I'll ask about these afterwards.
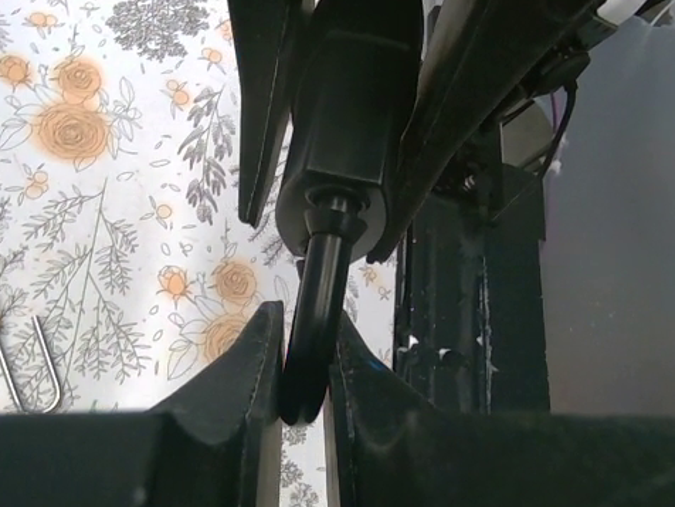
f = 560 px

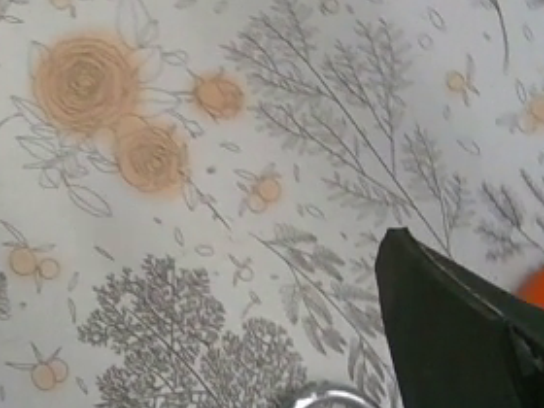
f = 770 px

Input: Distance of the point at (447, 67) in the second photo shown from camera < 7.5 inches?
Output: no
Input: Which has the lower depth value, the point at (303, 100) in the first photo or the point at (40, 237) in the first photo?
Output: point at (303, 100) in the first photo
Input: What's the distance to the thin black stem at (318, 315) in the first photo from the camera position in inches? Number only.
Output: 4.3
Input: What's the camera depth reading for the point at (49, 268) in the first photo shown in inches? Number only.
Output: 12.2
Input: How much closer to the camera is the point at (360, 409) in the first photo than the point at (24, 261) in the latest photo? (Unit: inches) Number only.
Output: 8.9
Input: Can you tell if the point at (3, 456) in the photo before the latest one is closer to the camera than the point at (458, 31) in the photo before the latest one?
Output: yes
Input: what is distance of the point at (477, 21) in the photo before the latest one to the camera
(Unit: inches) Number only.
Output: 3.9
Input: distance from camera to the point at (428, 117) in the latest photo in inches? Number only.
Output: 13.6
